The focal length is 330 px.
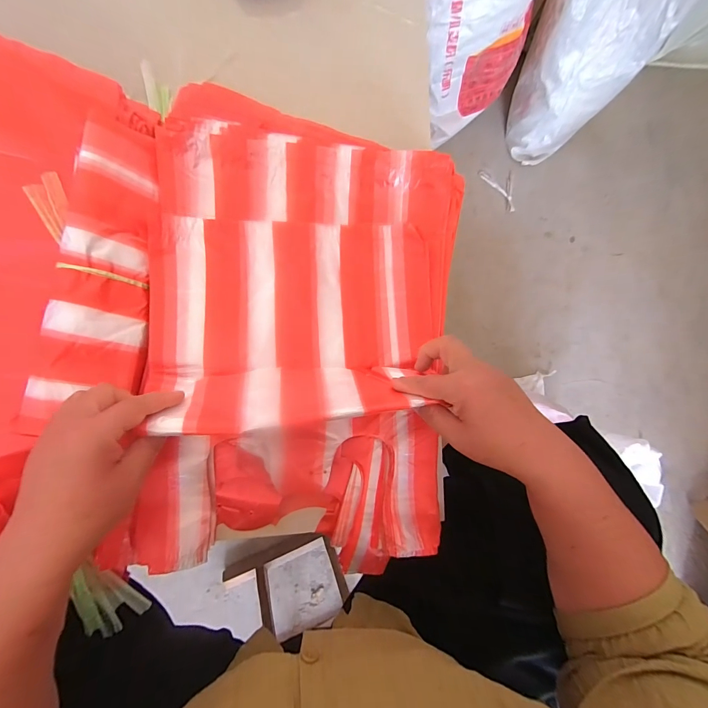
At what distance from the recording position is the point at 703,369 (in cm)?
101.0

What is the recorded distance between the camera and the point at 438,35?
688 mm

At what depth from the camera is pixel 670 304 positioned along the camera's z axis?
1.037 meters

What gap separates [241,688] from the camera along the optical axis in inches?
10.55

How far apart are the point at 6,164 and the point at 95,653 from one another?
49.9cm

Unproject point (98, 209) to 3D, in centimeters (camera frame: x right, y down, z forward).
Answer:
(-24.5, -13.9, 31.9)

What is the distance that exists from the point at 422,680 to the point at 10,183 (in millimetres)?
572

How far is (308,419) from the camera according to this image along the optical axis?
0.299 meters

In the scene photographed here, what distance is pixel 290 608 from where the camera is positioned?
762 millimetres

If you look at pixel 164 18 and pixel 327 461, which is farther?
pixel 164 18

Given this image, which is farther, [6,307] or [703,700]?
[6,307]

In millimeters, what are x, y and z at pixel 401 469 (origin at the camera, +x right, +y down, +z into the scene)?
(54, 132, 380)

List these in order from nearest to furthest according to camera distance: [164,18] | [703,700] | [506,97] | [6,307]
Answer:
1. [703,700]
2. [6,307]
3. [164,18]
4. [506,97]

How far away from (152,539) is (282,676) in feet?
0.556

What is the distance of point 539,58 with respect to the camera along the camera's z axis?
0.796 metres

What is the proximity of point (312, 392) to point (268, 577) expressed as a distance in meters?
0.636

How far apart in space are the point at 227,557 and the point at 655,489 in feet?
2.883

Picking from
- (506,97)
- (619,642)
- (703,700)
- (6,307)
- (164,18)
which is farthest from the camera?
(506,97)

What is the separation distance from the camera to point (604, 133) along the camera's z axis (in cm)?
96.8

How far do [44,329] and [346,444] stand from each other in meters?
0.317

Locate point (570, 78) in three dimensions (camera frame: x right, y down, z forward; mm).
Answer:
(503, -641, 782)

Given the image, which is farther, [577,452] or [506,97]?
[506,97]

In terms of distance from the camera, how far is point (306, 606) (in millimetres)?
766
